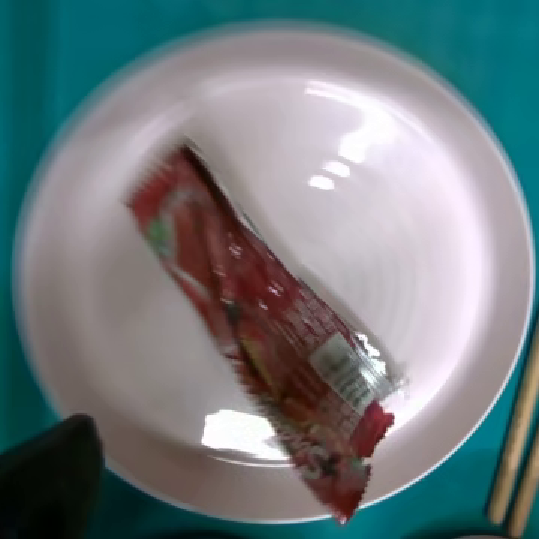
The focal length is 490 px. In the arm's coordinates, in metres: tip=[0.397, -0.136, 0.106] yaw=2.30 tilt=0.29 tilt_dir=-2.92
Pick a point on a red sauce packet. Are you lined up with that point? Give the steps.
Red sauce packet: pixel (307, 364)
Where the gripper would land: (289, 309)
Gap right in the image ≈ 0.006 m
Gap up in the image ≈ -0.022 m
Image right, in the arm's axes = (cos(yaw), sin(yaw)) = (cos(2.30), sin(2.30)) = (-0.666, 0.746)
Image up, in the arm's axes = (-sin(yaw), cos(yaw)) = (-0.746, -0.666)
Move = gap right * image right + gap up * image up = 0.006 * (-0.666, 0.746) + (-0.022) * (-0.746, -0.666) = (0.012, 0.019) m
Goal = tip + move = (0.397, -0.136) + (0.012, 0.019) = (0.409, -0.117) m
Distance to move = sqrt(0.012^2 + 0.019^2) = 0.022 m
Lined up (within 0.02 m)? 0.022 >= 0.02, so no
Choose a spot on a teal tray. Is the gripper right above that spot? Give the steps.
Teal tray: pixel (517, 51)
Where the gripper would land: (289, 309)
Gap right in the image ≈ 0.092 m
Gap up in the image ≈ 0.100 m
Image right, in the arm's axes = (cos(yaw), sin(yaw)) = (cos(2.30), sin(2.30)) = (-0.666, 0.746)
Image up, in the arm's axes = (-sin(yaw), cos(yaw)) = (-0.746, -0.666)
Move = gap right * image right + gap up * image up = 0.092 * (-0.666, 0.746) + 0.100 * (-0.746, -0.666) = (-0.136, 0.002) m
Goal = tip + move = (0.397, -0.136) + (-0.136, 0.002) = (0.261, -0.134) m
Distance to move = sqrt((-0.136)^2 + 0.002^2) = 0.136 m
Lined up (within 0.02 m)? 0.136 >= 0.02, so no
